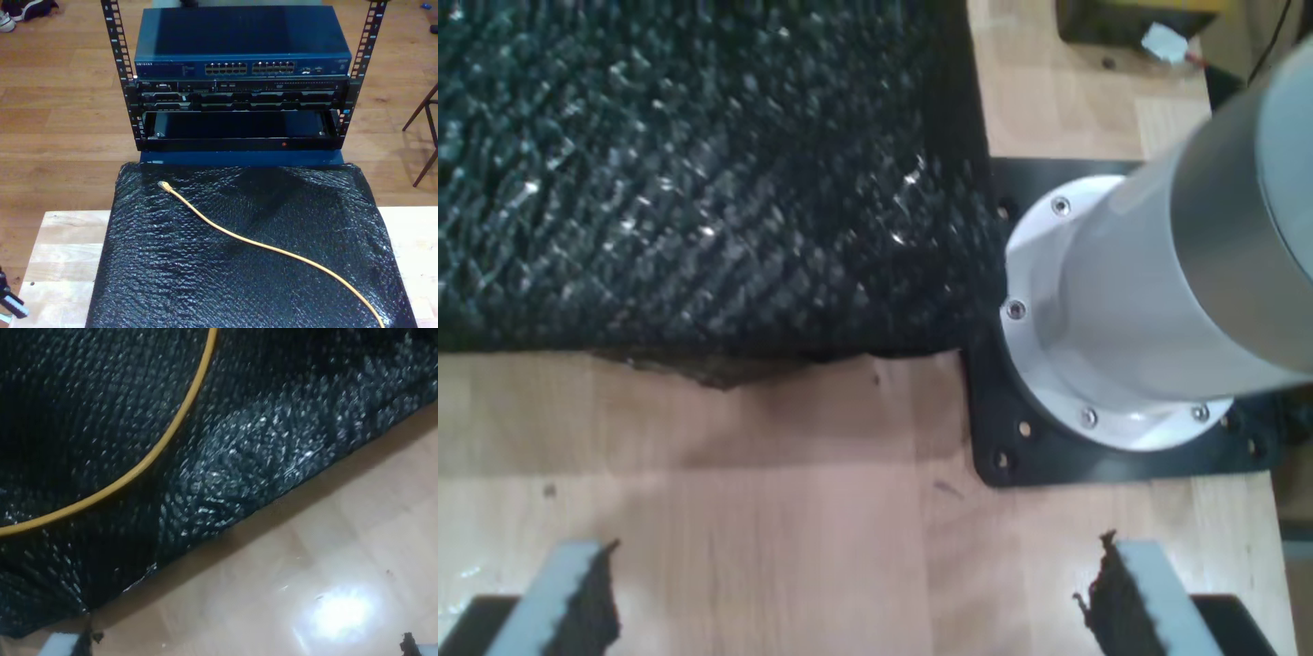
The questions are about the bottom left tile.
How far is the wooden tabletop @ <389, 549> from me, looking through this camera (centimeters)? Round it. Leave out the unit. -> 37
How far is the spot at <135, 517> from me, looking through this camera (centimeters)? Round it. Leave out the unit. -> 39
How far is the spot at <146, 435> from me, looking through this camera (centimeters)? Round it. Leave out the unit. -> 41
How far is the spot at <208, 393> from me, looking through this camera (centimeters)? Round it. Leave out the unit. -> 41
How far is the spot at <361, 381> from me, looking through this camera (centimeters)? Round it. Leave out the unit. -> 39
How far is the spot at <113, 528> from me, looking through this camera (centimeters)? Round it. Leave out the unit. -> 39
